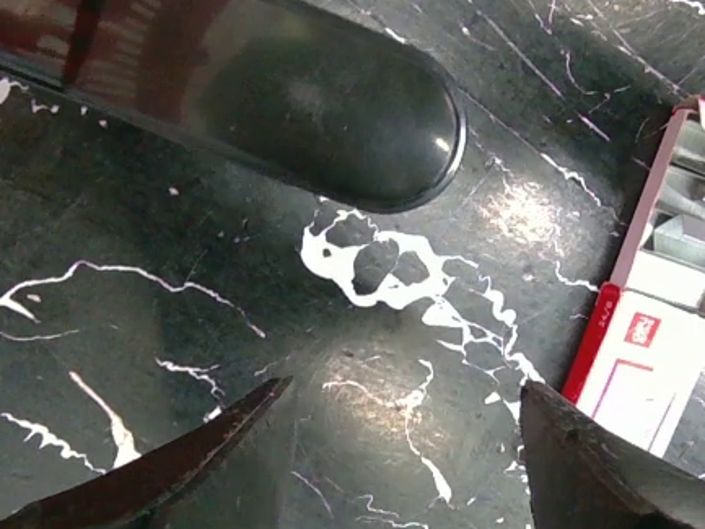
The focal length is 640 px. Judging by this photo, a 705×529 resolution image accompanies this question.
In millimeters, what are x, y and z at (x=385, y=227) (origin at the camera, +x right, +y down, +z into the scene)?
(9, -10, 176)

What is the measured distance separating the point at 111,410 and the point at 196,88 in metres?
0.108

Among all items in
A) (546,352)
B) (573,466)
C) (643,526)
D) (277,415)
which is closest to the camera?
(643,526)

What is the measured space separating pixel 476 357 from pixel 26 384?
0.124m

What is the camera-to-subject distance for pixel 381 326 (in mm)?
182

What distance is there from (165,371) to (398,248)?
0.236ft

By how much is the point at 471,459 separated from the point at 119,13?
157 mm

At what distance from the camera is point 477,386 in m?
0.192

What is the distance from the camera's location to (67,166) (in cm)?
16.1

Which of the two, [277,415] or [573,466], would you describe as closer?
[573,466]

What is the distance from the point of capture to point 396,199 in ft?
0.342

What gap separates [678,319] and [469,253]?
0.225 feet

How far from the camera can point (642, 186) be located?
0.611ft

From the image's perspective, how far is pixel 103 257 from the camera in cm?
16.7

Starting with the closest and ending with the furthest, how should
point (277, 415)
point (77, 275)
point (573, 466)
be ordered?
point (573, 466), point (277, 415), point (77, 275)

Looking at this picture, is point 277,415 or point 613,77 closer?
point 277,415

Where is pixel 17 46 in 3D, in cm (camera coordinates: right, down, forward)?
(-5.2, -3.4, 10.7)

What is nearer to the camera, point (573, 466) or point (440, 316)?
point (573, 466)

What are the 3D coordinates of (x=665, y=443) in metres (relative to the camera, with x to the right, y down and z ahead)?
(0.102, 0.058, 0.195)

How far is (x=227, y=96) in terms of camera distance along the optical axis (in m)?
0.102

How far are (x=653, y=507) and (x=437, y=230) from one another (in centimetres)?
11.4

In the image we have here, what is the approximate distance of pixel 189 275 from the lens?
172 mm

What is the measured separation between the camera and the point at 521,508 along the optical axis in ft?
0.673
